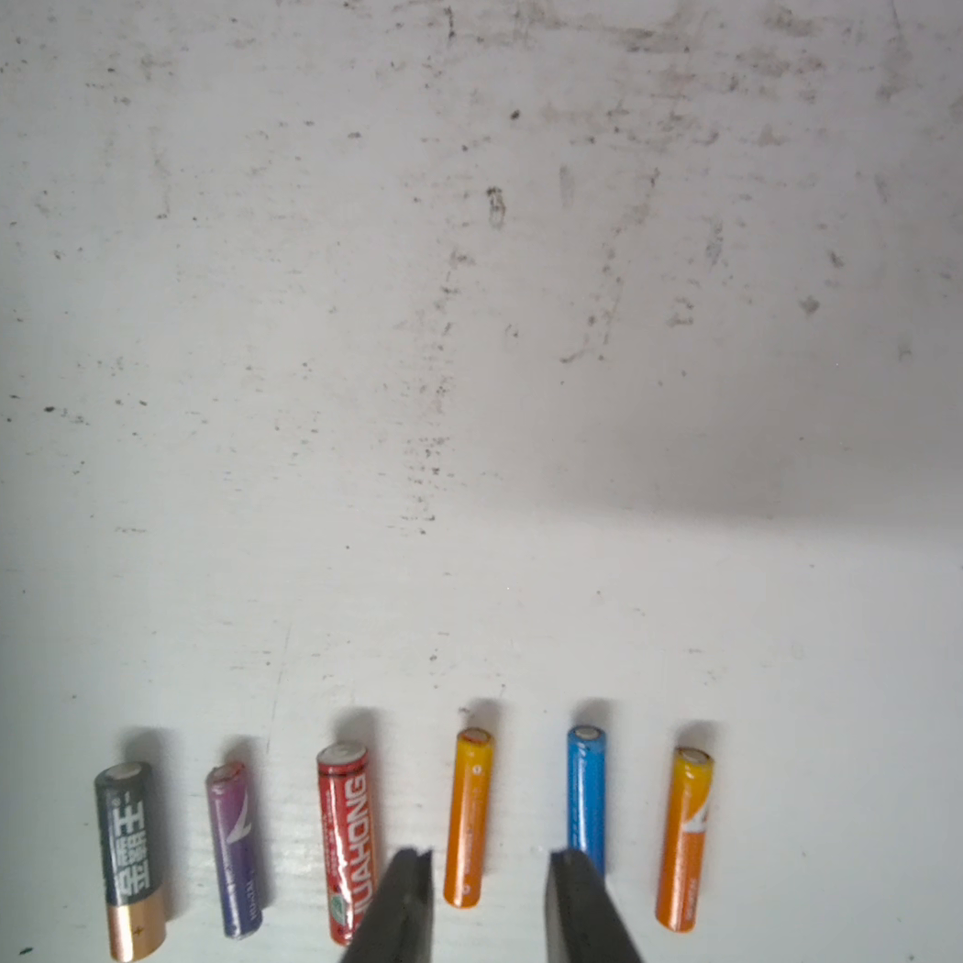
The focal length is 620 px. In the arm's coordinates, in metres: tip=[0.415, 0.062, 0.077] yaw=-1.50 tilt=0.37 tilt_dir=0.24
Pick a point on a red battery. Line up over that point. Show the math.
Red battery: pixel (347, 808)
Spot straight below the gripper: (493, 711)
Offset right in the image ≈ -0.037 m
Offset up in the image ≈ -0.020 m
Image right, in the arm's axes = (cos(yaw), sin(yaw)) = (cos(-1.50), sin(-1.50)) = (0.071, -0.997)
Image up, in the arm's axes = (-sin(yaw), cos(yaw)) = (0.997, 0.071)
Move = offset right · image right + offset up · image up = -0.037 · (0.071, -0.997) + (-0.020) · (0.997, 0.071) = (-0.023, 0.035) m
Target = tip + move = (0.415, 0.062) + (-0.023, 0.035) = (0.392, 0.097) m
Distance to move = √((-0.023)² + 0.035²) = 0.042 m
Lined up to begin with (within 0.02 m)? 0.042 ≥ 0.02, so no
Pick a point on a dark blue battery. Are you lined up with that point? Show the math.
Dark blue battery: pixel (230, 790)
Spot straight below the gripper: (493, 711)
Offset right in the image ≈ -0.070 m
Offset up in the image ≈ -0.019 m
Image right, in the arm's axes = (cos(yaw), sin(yaw)) = (cos(-1.50), sin(-1.50)) = (0.071, -0.997)
Image up, in the arm's axes = (-sin(yaw), cos(yaw)) = (0.997, 0.071)
Move = offset right · image right + offset up · image up = -0.070 · (0.071, -0.997) + (-0.019) · (0.997, 0.071) = (-0.024, 0.068) m
Target = tip + move = (0.415, 0.062) + (-0.024, 0.068) = (0.391, 0.130) m
Distance to move = √((-0.024)² + 0.068²) = 0.072 m
Lined up (within 0.02 m)? 0.072 ≥ 0.02, so no
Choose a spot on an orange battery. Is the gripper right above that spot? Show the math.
Orange battery: pixel (689, 781)
Spot straight below the gripper: (493, 711)
Offset right in the image ≈ 0.049 m
Offset up in the image ≈ -0.013 m
Image right, in the arm's axes = (cos(yaw), sin(yaw)) = (cos(-1.50), sin(-1.50)) = (0.071, -0.997)
Image up, in the arm's axes = (-sin(yaw), cos(yaw)) = (0.997, 0.071)
Move = offset right · image right + offset up · image up = 0.049 · (0.071, -0.997) + (-0.013) · (0.997, 0.071) = (-0.009, -0.050) m
Target = tip + move = (0.415, 0.062) + (-0.009, -0.050) = (0.406, 0.012) m
Distance to move = √((-0.009)² + (-0.050)²) = 0.051 m
Lined up (within 0.02 m)? 0.051 ≥ 0.02, so no
